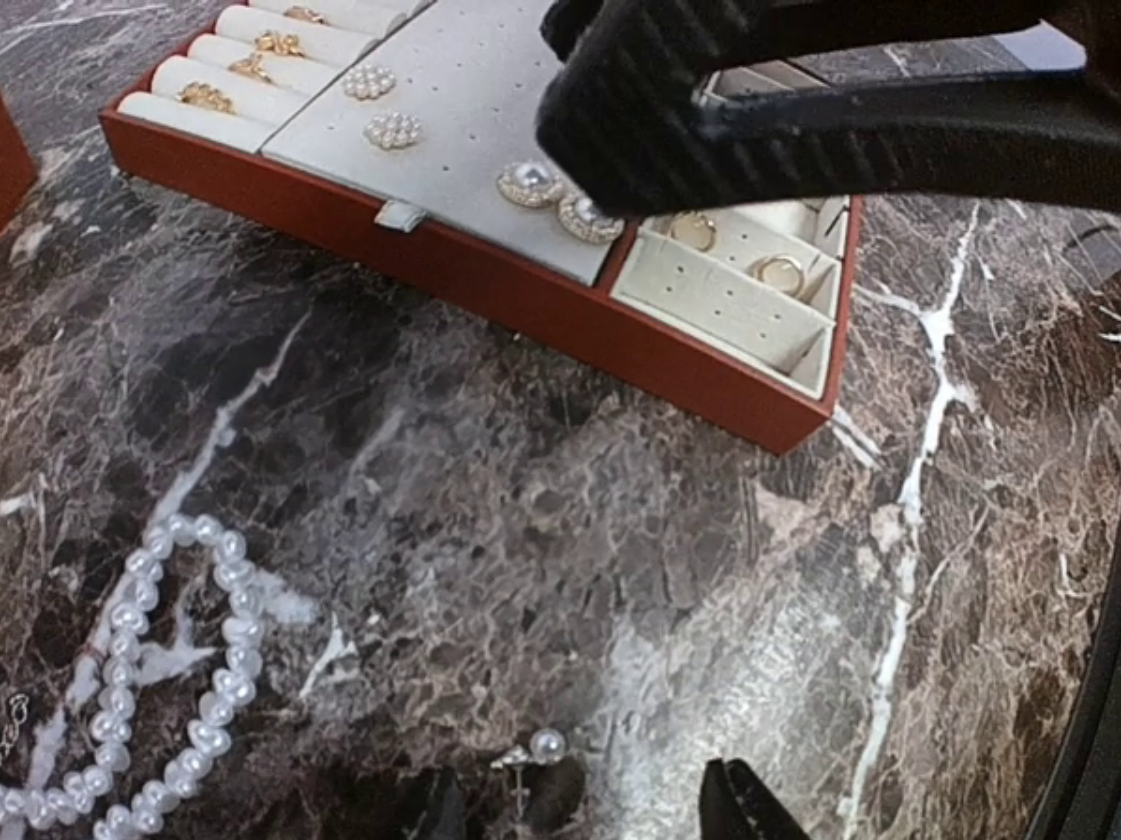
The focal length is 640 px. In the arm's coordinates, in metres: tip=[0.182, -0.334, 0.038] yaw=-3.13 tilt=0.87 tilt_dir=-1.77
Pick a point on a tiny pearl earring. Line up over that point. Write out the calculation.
Tiny pearl earring: pixel (540, 749)
Where the gripper would land: (549, 780)
Offset right in the image ≈ -0.003 m
Offset up in the image ≈ 0.006 m
Image right, in the arm's axes = (cos(yaw), sin(yaw)) = (cos(-3.13), sin(-3.13)) = (-1.000, -0.012)
Image up, in the arm's axes = (-sin(yaw), cos(yaw)) = (0.012, -1.000)
Move = offset right × image right + offset up × image up = -0.003 × (-1.000, -0.012) + 0.006 × (0.012, -1.000) = (0.003, -0.006) m
Goal = tip + move = (0.182, -0.334) + (0.003, -0.006) = (0.185, -0.340) m
Length of the move = √(0.003² + (-0.006)²) = 0.007 m
Lined up before moving (within 0.02 m)? 0.007 < 0.02, so yes
